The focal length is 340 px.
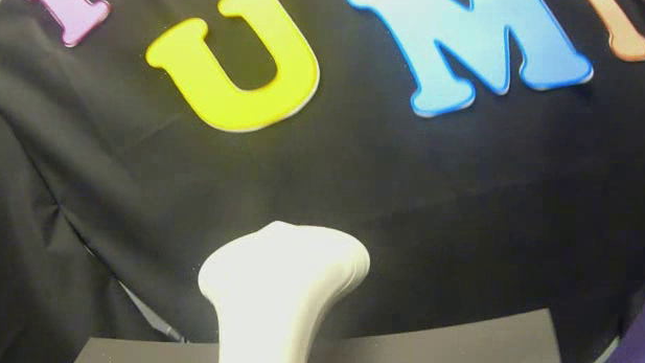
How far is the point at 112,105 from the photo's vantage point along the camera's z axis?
24.85 inches

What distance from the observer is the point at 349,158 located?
633 millimetres

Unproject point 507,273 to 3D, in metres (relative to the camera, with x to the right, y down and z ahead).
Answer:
(0.396, 0.189, 0.619)

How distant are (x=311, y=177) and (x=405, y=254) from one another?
0.835ft

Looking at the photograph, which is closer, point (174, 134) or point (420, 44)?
point (420, 44)

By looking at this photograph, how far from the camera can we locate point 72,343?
614 mm

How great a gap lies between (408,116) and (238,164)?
0.339m

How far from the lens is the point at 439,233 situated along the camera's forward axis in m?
0.636

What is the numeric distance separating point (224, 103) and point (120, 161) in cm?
29.8

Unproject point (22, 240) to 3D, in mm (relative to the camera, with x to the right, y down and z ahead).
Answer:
(-751, 127, 612)

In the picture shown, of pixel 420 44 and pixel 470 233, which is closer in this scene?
pixel 420 44

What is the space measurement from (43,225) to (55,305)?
251 mm

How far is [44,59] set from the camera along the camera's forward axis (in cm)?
58.0

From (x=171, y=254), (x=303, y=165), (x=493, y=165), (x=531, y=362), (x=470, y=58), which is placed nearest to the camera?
(x=531, y=362)

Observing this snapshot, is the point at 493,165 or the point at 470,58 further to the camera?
the point at 493,165

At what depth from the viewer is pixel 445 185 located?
24.00 inches

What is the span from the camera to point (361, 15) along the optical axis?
51.7 cm

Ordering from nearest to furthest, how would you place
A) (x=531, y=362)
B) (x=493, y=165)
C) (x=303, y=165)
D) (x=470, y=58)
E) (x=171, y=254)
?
(x=531, y=362) → (x=470, y=58) → (x=493, y=165) → (x=303, y=165) → (x=171, y=254)

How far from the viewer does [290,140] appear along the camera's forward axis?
2.086ft

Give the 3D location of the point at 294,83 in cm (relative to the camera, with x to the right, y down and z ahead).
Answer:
(-4.2, -20.2, 59.0)

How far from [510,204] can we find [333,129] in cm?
36.4

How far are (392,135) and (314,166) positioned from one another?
0.531ft

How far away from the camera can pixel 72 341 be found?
24.25 inches
